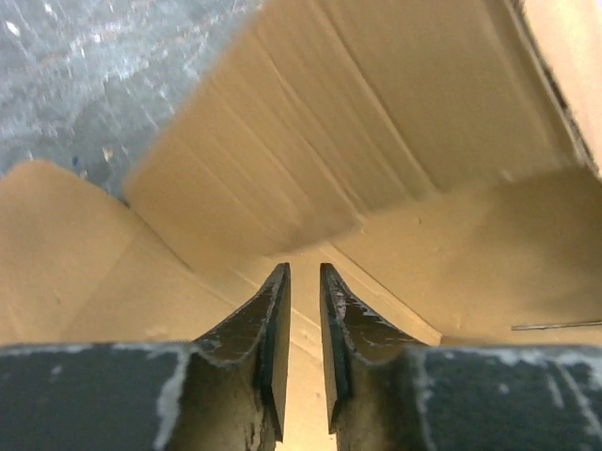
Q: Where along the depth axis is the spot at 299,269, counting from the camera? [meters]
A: 0.242 m
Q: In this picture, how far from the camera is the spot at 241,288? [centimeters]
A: 21.4 cm
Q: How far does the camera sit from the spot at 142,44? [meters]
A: 0.210 m
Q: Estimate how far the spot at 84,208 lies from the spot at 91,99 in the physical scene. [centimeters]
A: 5.8 cm
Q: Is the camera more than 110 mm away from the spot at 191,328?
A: Yes
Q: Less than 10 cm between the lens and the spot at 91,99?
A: No
